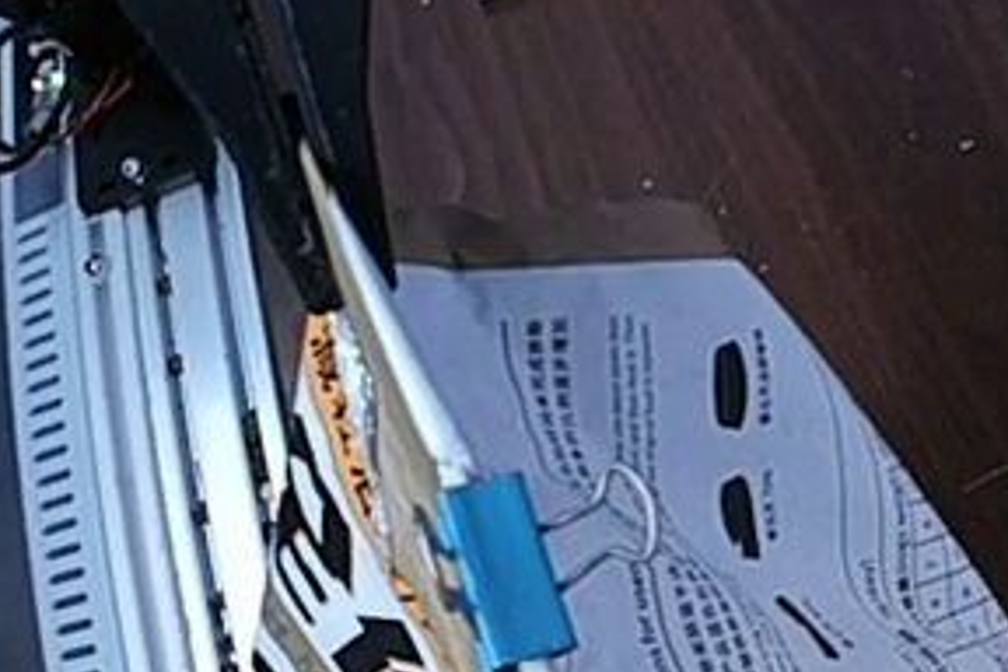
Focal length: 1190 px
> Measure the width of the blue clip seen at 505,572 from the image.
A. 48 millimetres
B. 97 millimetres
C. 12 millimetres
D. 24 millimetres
C
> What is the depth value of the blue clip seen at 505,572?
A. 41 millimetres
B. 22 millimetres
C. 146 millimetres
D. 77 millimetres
C
